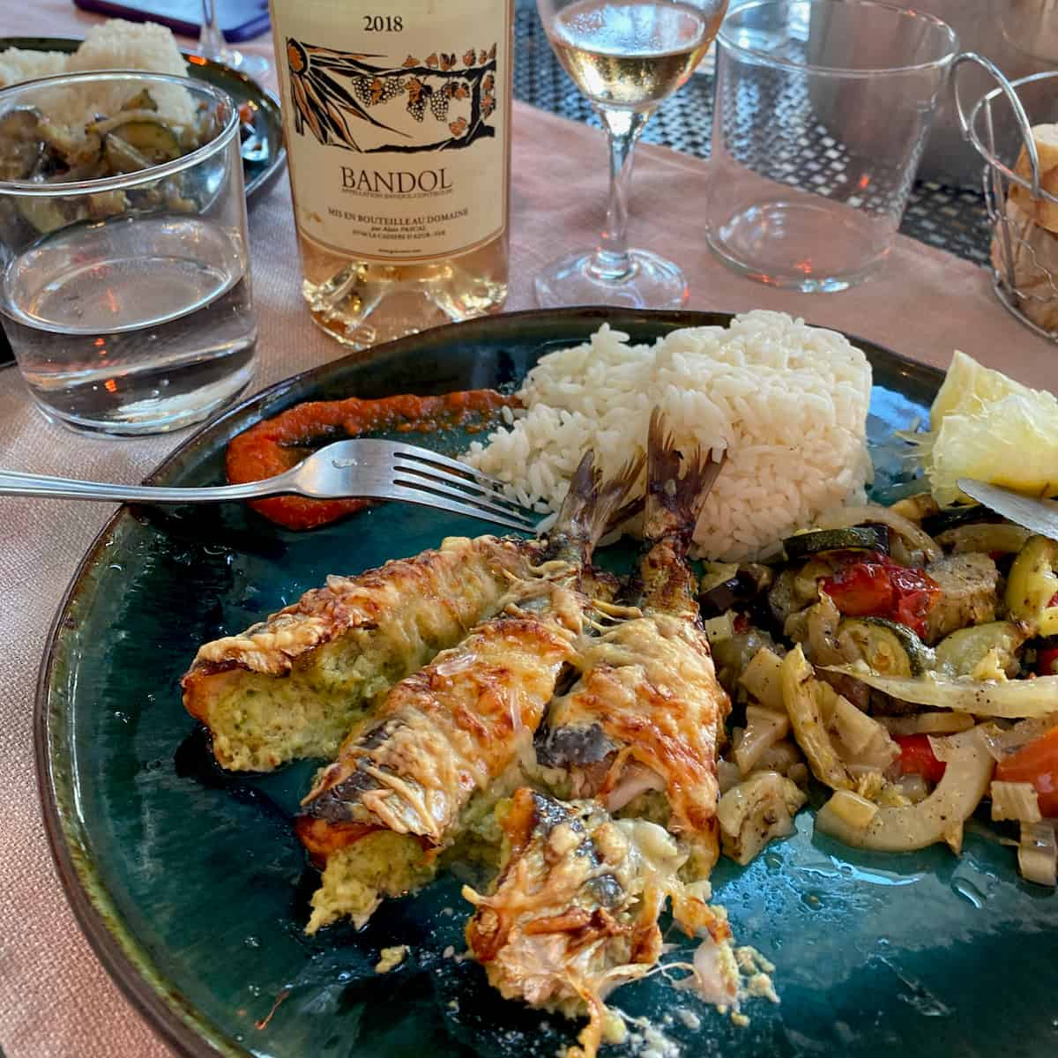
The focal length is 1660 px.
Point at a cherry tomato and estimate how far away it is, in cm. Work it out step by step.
Position in the image: (882, 592)
Edge pixels: (822, 580), (935, 601)
Size in the image = sqrt((935 - 822)^2 + (601 - 580)^2) = 115 px
Real size: about 3.1 cm
Depth = focal length * real size / size in the image = 1660 * 3.1 / 115 = 44.7 cm
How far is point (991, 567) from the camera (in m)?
0.46
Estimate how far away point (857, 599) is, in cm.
44.7
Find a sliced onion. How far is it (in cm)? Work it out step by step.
Position in the image: (927, 810)
Edge pixels: (856, 846), (994, 763)
Size in the image = sqrt((994 - 856)^2 + (846 - 763)^2) = 161 px
Real size: about 3.9 cm
Depth = focal length * real size / size in the image = 1660 * 3.9 / 161 = 40.2 cm
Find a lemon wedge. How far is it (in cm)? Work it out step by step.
Position in the image: (972, 390)
Edge pixels: (933, 400), (1048, 393)
Size in the image = sqrt((1048 - 933)^2 + (400 - 393)^2) = 115 px
Real size: about 3.4 cm
Depth = focal length * real size / size in the image = 1660 * 3.4 / 115 = 49.1 cm
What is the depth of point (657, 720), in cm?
39.3
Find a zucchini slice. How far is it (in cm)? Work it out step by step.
Position in the image: (884, 645)
Edge pixels: (838, 628), (933, 665)
Size in the image = sqrt((933 - 838)^2 + (665 - 628)^2) = 102 px
Real size: about 2.7 cm
Depth = focal length * real size / size in the image = 1660 * 2.7 / 102 = 43.9 cm
